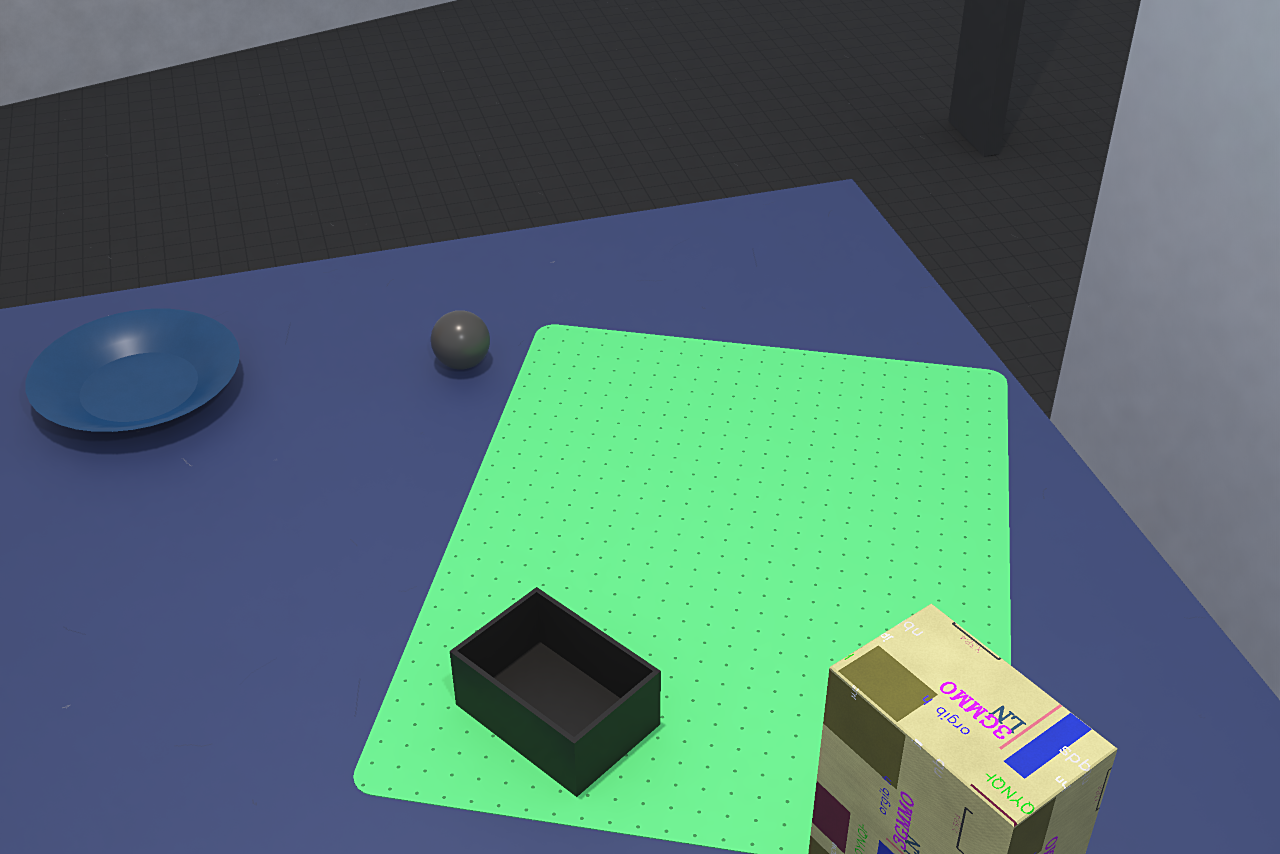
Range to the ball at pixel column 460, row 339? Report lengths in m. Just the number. 1.056
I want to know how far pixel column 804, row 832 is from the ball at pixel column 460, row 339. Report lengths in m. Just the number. 0.448
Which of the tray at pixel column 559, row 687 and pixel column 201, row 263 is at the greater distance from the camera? pixel column 201, row 263
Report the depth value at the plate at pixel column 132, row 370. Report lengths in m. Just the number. 1.079
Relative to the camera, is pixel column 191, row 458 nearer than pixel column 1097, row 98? Yes
